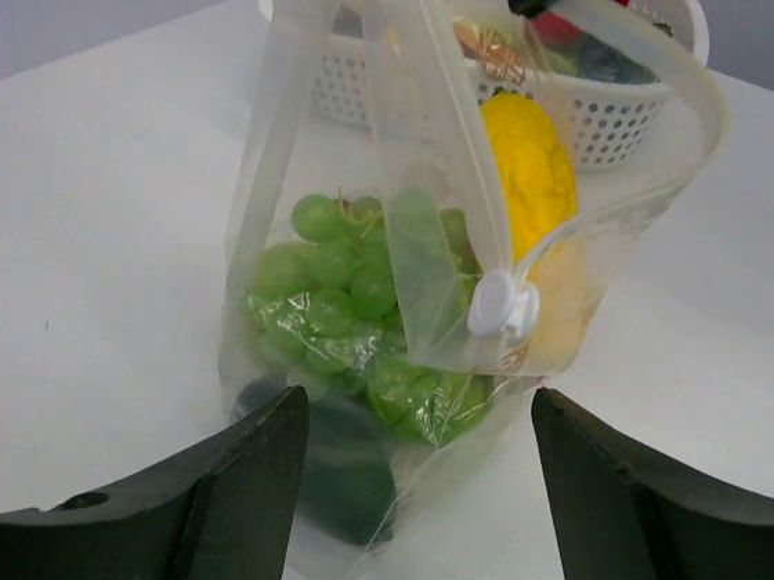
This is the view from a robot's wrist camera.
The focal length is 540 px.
Report the distance the basket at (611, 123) lies ahead of the fingertips along the gripper's heading. Use a full sentence.
Projected onto the approach axis, the distance from the fingertips to the basket comes to 11.5 in.

How much approach distance remains between the fingertips and the bag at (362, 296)? Use a full sentence.
Ignoring sideways offset, the bag is ahead of the fingertips along the gripper's axis by 2.8 in.

How far sideways must you move the gripper to be aligned with the basket? Use a full sentence.
Centering the tool tip on the basket calls for a sideways translation of 5.1 in to the right.

Tell me whether the bag sits left of the fingers.
Yes.

